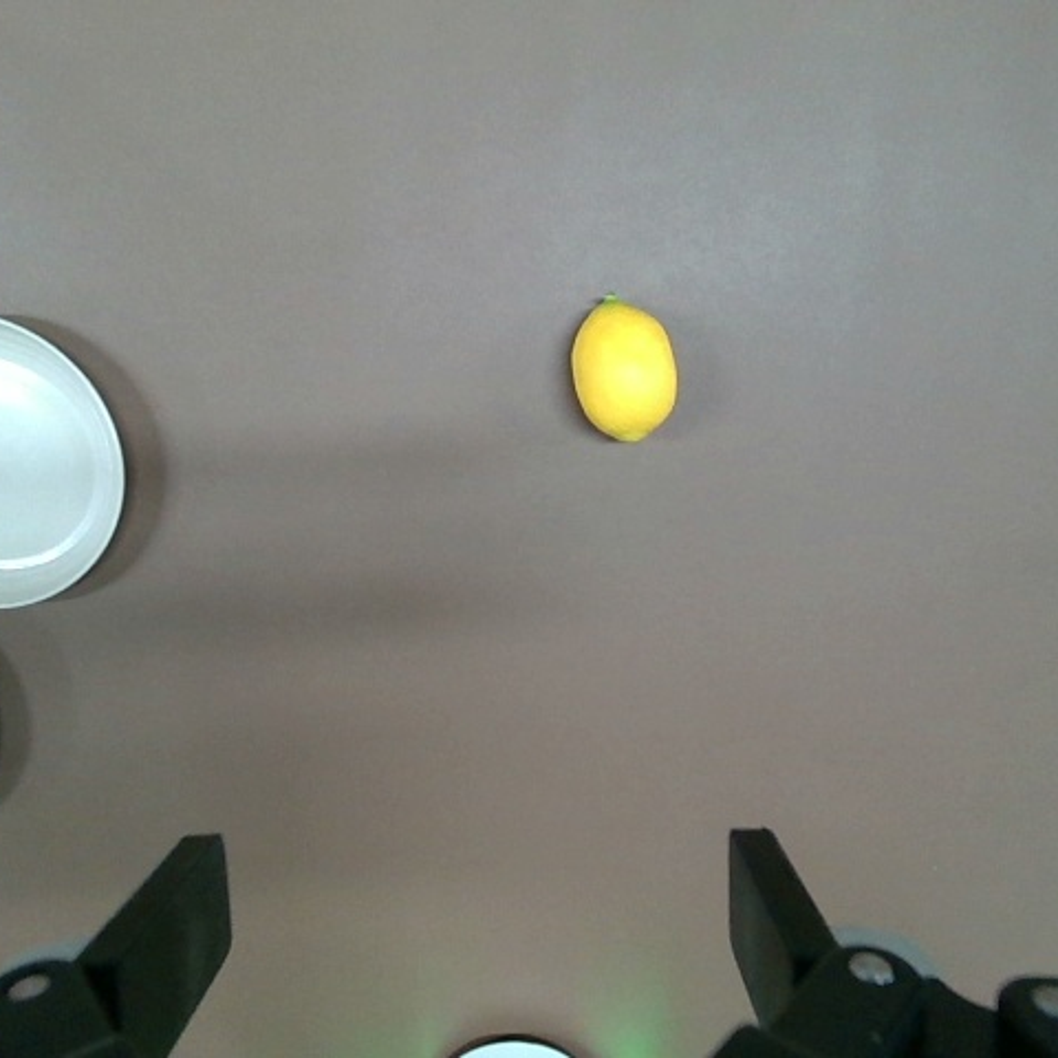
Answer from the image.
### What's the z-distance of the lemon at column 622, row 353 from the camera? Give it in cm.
51.1cm

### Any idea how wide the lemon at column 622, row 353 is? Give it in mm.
75mm

